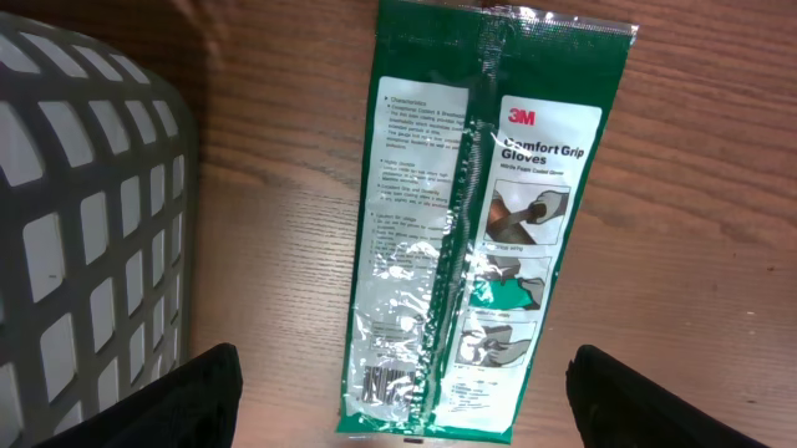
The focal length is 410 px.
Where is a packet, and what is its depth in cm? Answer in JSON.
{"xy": [496, 76], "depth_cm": 22.5}
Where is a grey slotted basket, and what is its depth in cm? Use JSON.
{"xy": [97, 130], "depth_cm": 13.5}
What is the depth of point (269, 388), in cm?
31.2
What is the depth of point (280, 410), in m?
0.32
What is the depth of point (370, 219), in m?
0.25
